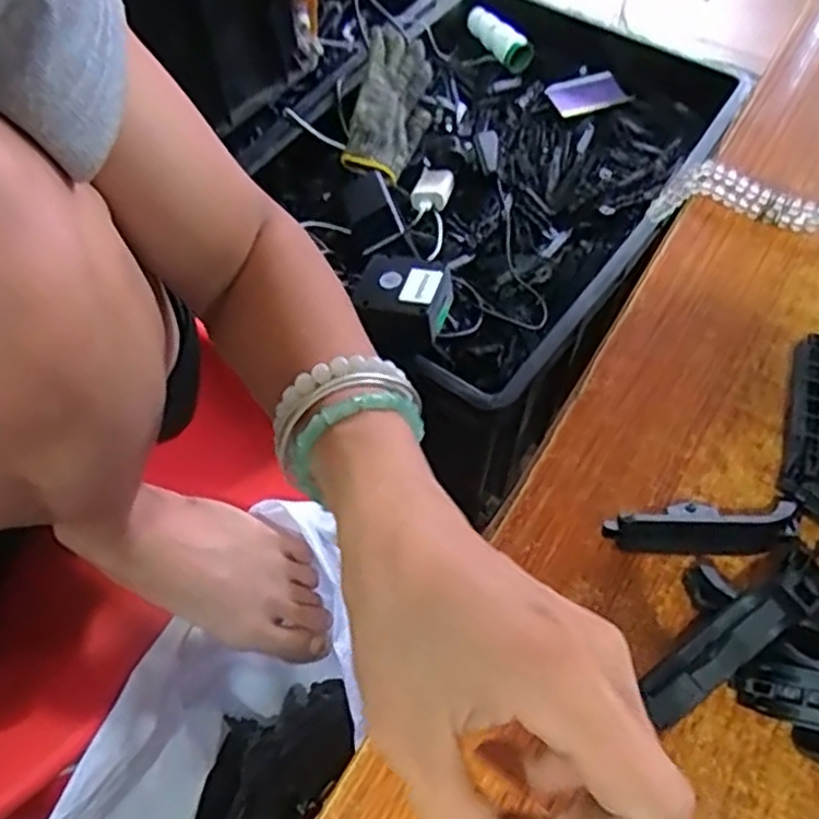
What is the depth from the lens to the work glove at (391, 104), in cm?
89.1
